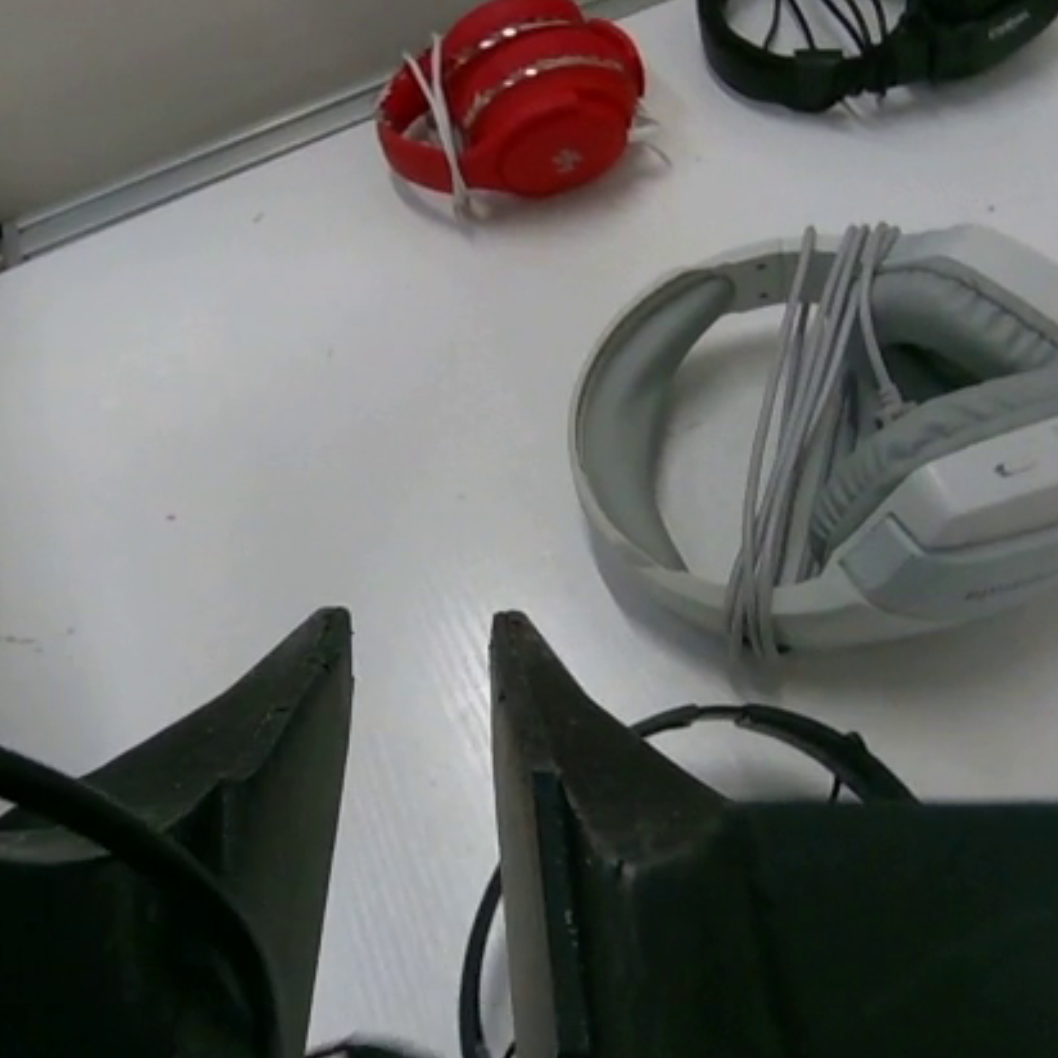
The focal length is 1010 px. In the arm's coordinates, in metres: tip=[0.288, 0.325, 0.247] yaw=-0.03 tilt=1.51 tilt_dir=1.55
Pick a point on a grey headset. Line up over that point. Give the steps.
Grey headset: at (1036, 440)
Spot straight below the gripper: (564, 971)
Gap right in the image ≈ 0.158 m
Gap up in the image ≈ 0.120 m
Image right, in the arm's axes = (cos(yaw), sin(yaw)) = (cos(-0.03), sin(-0.03)) = (1.000, -0.030)
Image up, in the arm's axes = (-sin(yaw), cos(yaw)) = (0.030, 1.000)
Move = gap right × image right + gap up × image up = 0.158 × (1.000, -0.030) + 0.120 × (0.030, 1.000) = (0.162, 0.115) m
New position = tip + move = (0.288, 0.325) + (0.162, 0.115) = (0.450, 0.440) m
Length of the move = √(0.162² + 0.115²) = 0.199 m
Lined up before moving (within 0.02 m)? 0.199 ≥ 0.02, so no
